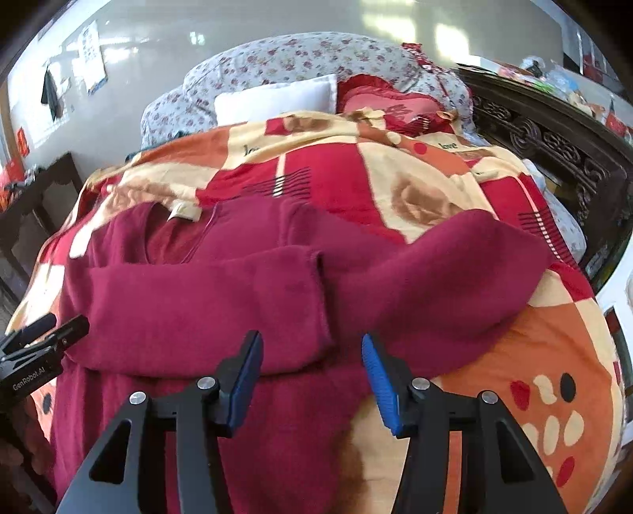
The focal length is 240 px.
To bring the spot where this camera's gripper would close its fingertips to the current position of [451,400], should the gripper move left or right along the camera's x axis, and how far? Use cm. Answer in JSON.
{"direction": "right", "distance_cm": 4.8}

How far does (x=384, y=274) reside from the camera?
15.5 cm

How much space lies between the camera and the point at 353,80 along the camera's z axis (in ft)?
2.022

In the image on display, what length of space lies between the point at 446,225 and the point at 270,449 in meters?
0.196

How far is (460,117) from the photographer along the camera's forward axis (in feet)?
2.170

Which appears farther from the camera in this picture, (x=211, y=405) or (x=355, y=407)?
(x=355, y=407)

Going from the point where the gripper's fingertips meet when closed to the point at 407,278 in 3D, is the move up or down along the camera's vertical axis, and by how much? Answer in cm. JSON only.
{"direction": "up", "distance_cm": 3.2}

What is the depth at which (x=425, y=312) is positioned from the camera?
0.154 meters

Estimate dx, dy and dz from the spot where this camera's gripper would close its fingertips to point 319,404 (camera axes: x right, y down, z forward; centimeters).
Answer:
(0.3, 4.4, 0.4)

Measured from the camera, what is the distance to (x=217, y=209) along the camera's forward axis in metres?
0.254

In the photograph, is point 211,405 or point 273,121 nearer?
point 211,405

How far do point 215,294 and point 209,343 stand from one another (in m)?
0.042

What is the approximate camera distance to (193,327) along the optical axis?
0.180 metres

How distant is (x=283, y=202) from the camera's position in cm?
22.7

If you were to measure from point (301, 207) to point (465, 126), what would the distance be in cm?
92.5

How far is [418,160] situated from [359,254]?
262mm

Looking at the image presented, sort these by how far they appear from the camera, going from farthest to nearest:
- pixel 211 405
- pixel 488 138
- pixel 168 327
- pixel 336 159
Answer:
pixel 488 138, pixel 336 159, pixel 168 327, pixel 211 405

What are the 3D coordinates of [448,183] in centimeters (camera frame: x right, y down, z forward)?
(22.1, -14.4, 32.9)

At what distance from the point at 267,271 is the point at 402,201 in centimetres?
21.1

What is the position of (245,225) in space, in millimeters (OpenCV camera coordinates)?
(-64, -45, 223)

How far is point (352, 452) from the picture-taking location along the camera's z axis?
126 mm

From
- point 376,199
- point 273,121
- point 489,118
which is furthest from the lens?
point 489,118

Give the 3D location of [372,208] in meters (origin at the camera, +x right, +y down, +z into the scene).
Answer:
(0.074, -0.077, 0.282)

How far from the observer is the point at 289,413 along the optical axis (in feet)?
0.436

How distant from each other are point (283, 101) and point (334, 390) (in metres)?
0.750

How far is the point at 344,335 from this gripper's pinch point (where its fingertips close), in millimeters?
27

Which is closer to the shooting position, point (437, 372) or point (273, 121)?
point (437, 372)
